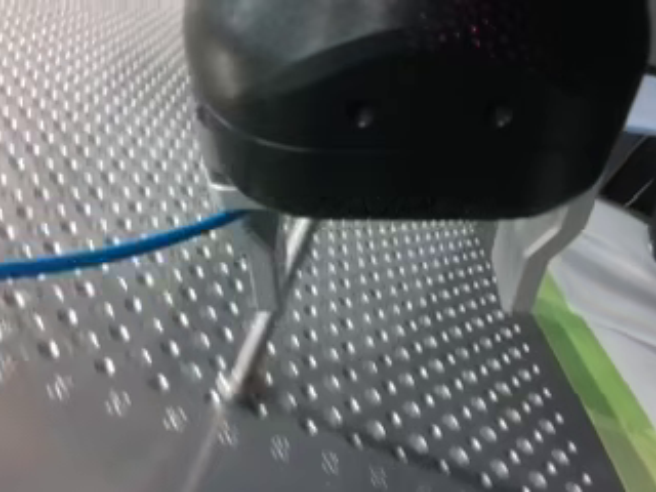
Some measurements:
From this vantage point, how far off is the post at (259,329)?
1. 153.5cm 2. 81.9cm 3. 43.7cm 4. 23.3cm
4
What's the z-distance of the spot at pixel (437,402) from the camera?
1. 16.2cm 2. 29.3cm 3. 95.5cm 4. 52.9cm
2
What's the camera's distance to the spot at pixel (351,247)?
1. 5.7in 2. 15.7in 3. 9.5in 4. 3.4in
2
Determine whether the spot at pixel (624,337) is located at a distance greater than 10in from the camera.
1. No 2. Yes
2
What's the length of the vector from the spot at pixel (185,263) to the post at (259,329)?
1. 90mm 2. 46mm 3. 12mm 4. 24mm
1
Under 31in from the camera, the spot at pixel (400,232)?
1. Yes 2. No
1
